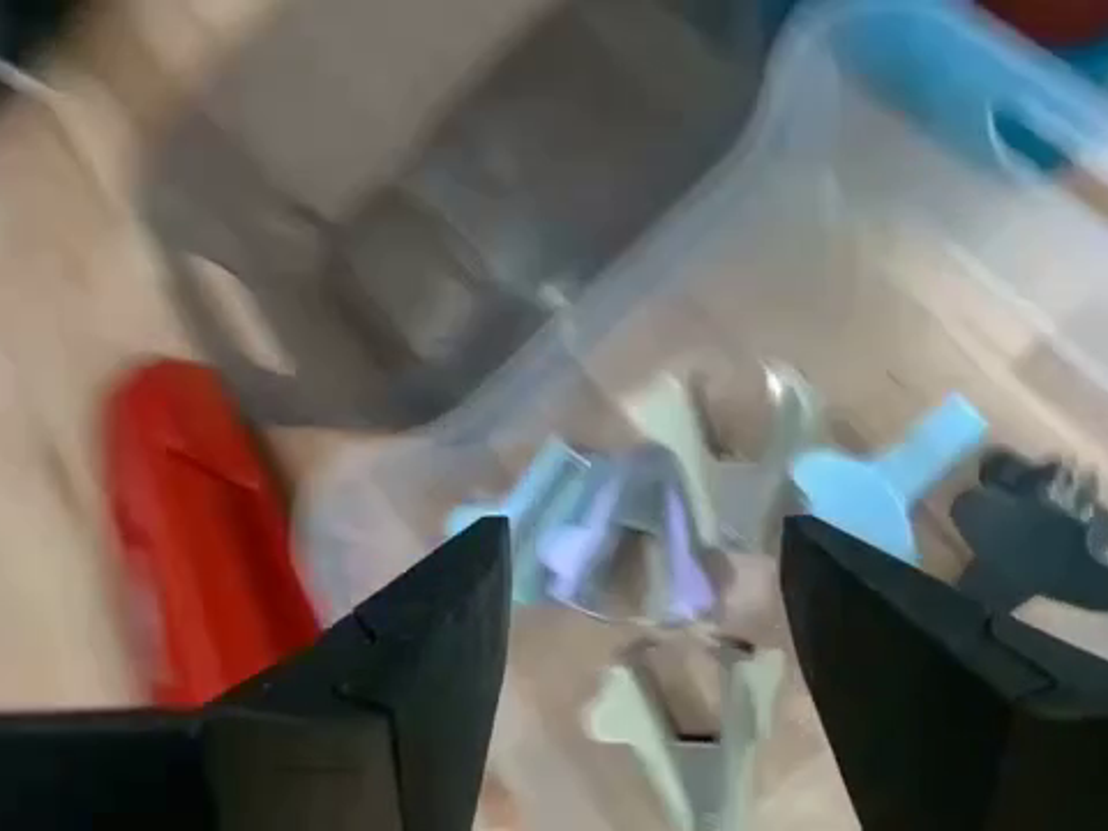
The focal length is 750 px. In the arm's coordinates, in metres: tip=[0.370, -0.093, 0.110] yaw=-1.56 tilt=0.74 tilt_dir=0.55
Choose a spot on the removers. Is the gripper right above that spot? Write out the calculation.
Removers: at (689, 543)
Spot straight below the gripper: (803, 576)
Gap right in the image ≈ -0.028 m
Gap up in the image ≈ 0.009 m
Image right, in the arm's axes = (cos(yaw), sin(yaw)) = (cos(-1.56), sin(-1.56)) = (0.011, -1.000)
Image up, in the arm's axes = (-sin(yaw), cos(yaw)) = (1.000, 0.011)
Move = gap right × image right + gap up × image up = -0.028 × (0.011, -1.000) + 0.009 × (1.000, 0.011) = (0.009, 0.028) m
Target = tip + move = (0.370, -0.093) + (0.009, 0.028) = (0.379, -0.065) m
Distance to move = √(0.009² + 0.028²) = 0.029 m
Lined up (within 0.02 m)? 0.029 ≥ 0.02, so no
